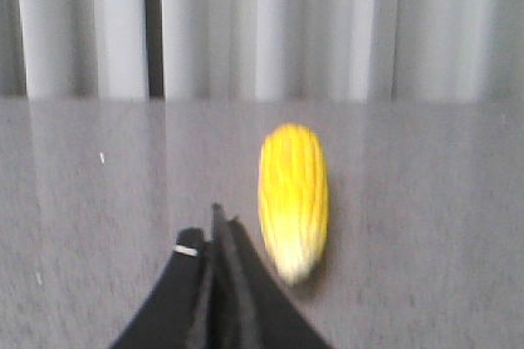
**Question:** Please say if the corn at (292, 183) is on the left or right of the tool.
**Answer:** right

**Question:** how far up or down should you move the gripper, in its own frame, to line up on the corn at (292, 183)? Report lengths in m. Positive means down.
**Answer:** 0.124

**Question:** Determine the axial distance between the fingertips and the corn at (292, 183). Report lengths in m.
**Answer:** 0.269

